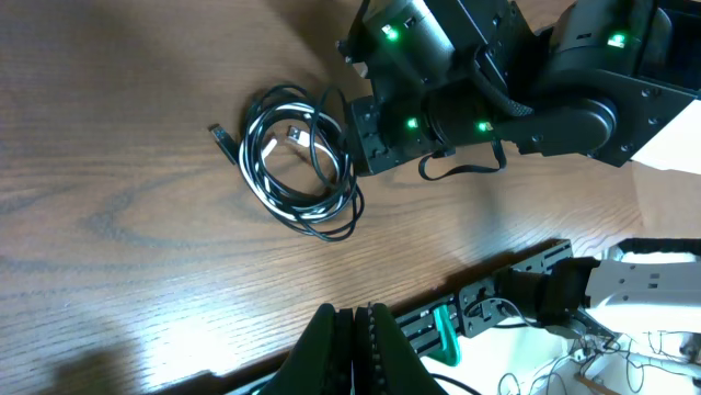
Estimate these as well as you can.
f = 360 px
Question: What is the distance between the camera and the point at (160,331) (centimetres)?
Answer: 31.3 cm.

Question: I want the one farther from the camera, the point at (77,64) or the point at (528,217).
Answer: The point at (528,217).

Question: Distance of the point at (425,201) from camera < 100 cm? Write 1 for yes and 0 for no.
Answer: 1

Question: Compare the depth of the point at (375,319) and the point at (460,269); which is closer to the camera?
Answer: The point at (375,319).

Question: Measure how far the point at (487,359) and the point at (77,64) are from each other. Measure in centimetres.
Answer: 60.3 cm.

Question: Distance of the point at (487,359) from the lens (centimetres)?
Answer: 52.5 cm.

